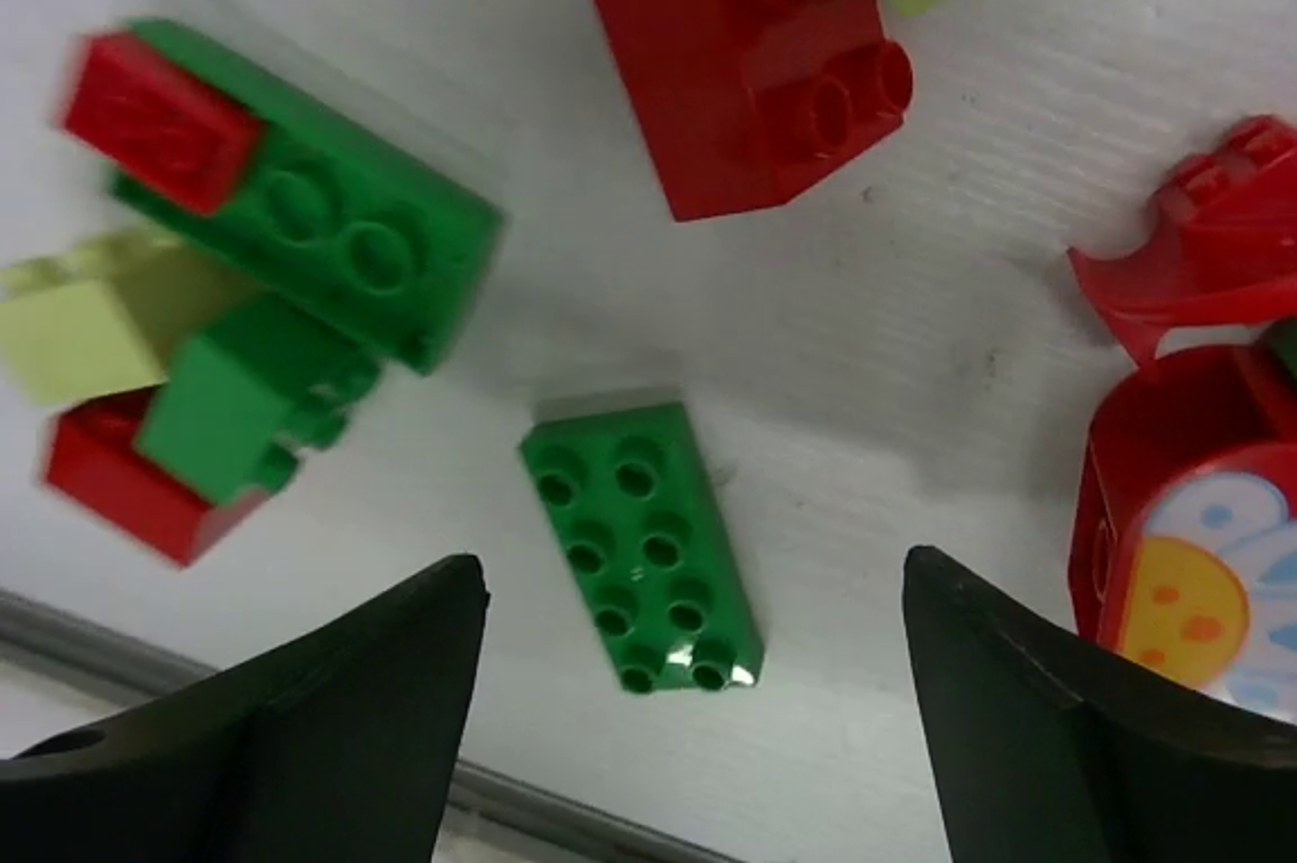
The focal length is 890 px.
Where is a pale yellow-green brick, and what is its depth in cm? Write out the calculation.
Location: (97, 313)
Opposite edges: (106, 234), (143, 384)
Apparent size = sqrt((143 - 106)^2 + (384 - 234)^2) = 154 px
Real size ≈ 2.7 cm
Depth = focal length * real size / apparent size = 890 * 2.7 / 154 = 15.6 cm
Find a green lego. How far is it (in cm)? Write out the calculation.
Location: (621, 482)
Opposite edges: (576, 577), (725, 529)
Apparent size = sqrt((725 - 576)^2 + (577 - 529)^2) = 157 px
Real size ≈ 3.1 cm
Depth = focal length * real size / apparent size = 890 * 3.1 / 157 = 17.6 cm
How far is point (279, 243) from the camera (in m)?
0.154
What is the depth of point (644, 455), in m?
0.161
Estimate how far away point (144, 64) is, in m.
0.132
